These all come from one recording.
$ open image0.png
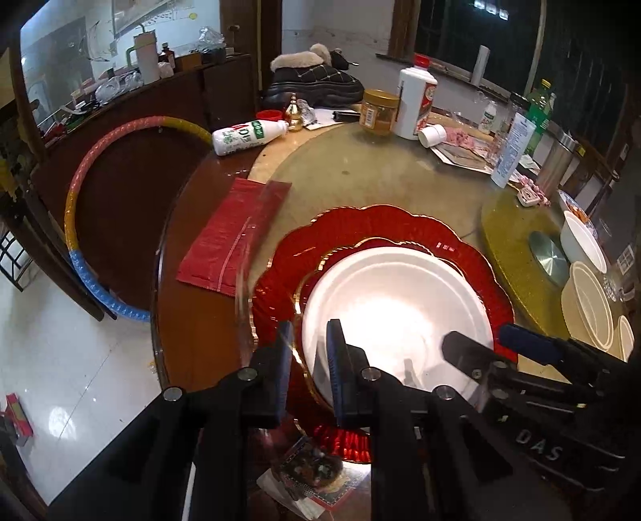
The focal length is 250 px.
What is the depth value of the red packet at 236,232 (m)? 0.275 metres.
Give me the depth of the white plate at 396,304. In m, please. 0.151 metres.
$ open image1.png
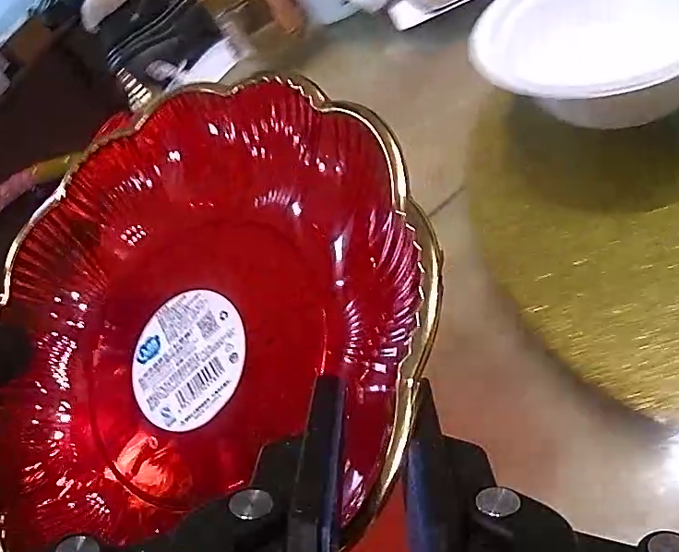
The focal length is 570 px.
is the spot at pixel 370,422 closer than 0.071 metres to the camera No.
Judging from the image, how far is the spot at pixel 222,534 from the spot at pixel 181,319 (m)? 0.105 metres.
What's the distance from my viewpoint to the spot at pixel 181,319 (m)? 0.171 metres.
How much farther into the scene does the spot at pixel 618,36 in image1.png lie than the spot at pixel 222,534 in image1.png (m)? 0.175 metres.
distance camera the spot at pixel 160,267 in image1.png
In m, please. 0.180 metres.
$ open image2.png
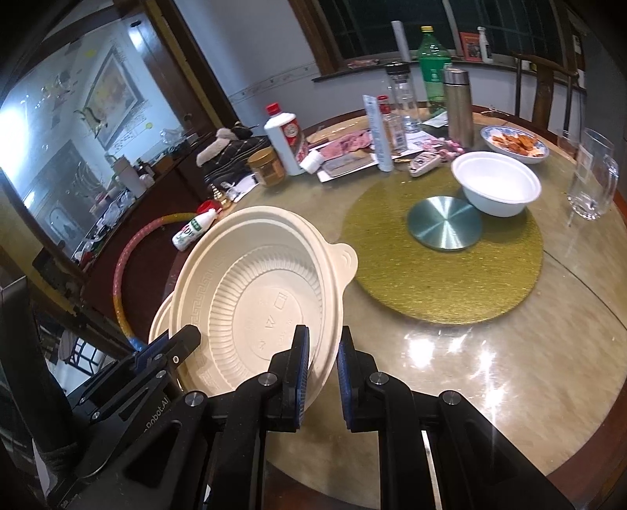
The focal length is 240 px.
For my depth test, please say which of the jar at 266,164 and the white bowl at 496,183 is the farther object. The jar.
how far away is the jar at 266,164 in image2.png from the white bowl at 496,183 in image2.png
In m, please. 0.484 metres.
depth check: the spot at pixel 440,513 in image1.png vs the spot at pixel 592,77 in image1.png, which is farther The spot at pixel 592,77 in image1.png.
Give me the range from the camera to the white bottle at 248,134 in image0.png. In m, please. 0.388 metres.
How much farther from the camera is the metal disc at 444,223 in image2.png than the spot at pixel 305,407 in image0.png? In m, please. 0.214 metres.
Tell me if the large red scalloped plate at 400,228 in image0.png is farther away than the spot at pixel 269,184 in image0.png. No.
